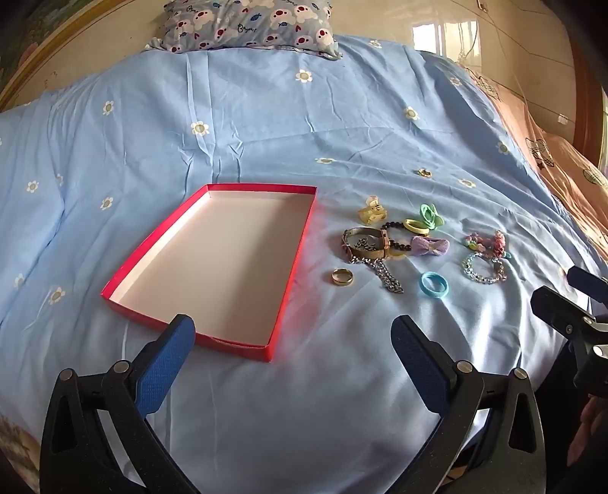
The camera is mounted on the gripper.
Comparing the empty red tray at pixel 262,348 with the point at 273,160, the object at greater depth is the point at 273,160.
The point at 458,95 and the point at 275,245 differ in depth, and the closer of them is the point at 275,245.
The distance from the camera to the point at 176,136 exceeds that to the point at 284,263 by 22 cm.
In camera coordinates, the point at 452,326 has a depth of 16 cm.
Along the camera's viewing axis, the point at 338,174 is 44 cm out.
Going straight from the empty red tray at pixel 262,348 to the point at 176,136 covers 56 cm.
